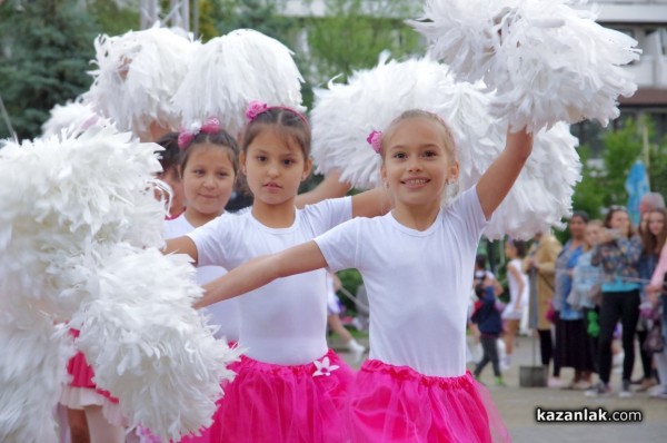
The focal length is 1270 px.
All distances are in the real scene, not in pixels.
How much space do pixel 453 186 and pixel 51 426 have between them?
4.79 feet

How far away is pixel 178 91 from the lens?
18.5ft

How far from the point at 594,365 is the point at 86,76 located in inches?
427

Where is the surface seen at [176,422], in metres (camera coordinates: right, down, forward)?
(-0.43, 0.55, 3.47)

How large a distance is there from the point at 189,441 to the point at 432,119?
1434 mm

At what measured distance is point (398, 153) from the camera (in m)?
3.93

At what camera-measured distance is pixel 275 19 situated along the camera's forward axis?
22.6 metres

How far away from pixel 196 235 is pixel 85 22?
16.9 m

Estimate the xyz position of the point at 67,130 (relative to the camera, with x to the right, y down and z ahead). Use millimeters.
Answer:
(-859, -292, 4094)

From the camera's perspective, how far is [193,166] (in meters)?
4.96

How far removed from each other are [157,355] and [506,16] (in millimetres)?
1358

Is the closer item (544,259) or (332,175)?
(332,175)

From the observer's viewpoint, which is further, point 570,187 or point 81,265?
point 570,187

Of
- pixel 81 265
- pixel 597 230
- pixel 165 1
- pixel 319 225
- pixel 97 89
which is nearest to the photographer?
pixel 81 265

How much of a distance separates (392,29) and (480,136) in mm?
31772

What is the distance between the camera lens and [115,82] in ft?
20.0

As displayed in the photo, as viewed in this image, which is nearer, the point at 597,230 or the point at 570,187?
the point at 570,187

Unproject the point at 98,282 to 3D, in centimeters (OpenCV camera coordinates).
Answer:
(-64, 17, 347)

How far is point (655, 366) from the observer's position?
11336mm

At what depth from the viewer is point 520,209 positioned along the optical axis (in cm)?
460

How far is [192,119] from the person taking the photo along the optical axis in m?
5.48

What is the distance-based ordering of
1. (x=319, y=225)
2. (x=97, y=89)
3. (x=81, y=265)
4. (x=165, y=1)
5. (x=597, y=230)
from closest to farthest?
(x=81, y=265)
(x=319, y=225)
(x=97, y=89)
(x=597, y=230)
(x=165, y=1)

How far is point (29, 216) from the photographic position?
3.62 metres
